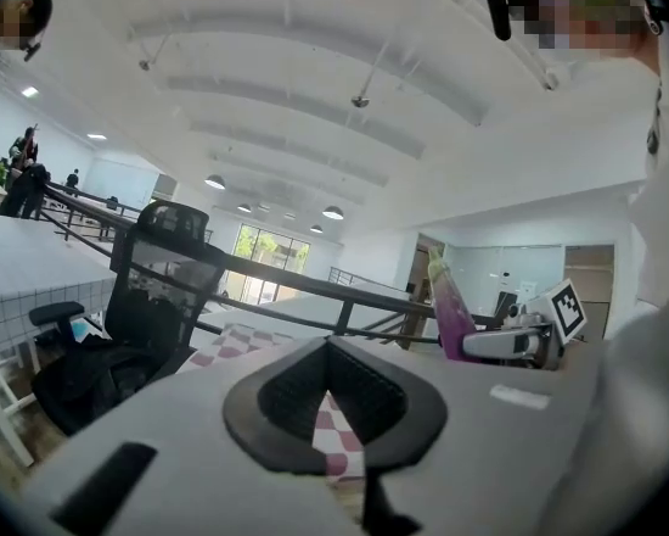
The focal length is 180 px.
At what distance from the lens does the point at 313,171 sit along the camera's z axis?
14.465 ft

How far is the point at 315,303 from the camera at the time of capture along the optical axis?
2254mm

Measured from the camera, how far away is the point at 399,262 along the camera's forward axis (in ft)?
12.734

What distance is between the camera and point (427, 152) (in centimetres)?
301.1

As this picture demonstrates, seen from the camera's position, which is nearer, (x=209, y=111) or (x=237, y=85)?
(x=237, y=85)

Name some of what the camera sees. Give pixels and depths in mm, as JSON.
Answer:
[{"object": "eggplant", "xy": [450, 312], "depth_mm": 210}]

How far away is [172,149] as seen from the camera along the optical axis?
2968mm

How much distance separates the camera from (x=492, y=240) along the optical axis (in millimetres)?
3078

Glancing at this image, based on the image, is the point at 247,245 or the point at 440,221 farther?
the point at 247,245

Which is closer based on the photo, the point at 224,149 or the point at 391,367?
the point at 391,367

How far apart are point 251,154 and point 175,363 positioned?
16.919 feet

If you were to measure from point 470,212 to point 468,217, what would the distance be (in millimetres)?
209

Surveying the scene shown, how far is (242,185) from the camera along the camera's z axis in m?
5.287

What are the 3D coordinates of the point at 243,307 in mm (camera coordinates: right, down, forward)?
(-464, 212, 882)

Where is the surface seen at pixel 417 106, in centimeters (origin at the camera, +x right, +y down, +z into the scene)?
(131.5, -239.8, 206.5)

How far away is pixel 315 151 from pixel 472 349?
4.651 m

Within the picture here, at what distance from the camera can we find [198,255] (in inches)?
25.43

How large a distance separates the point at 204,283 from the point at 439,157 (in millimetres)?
3758
